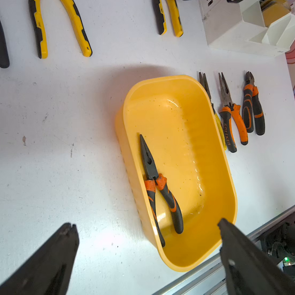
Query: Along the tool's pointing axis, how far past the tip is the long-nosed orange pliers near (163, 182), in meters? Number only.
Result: 0.156
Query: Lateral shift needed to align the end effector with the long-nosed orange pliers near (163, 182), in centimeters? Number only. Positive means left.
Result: -2.7
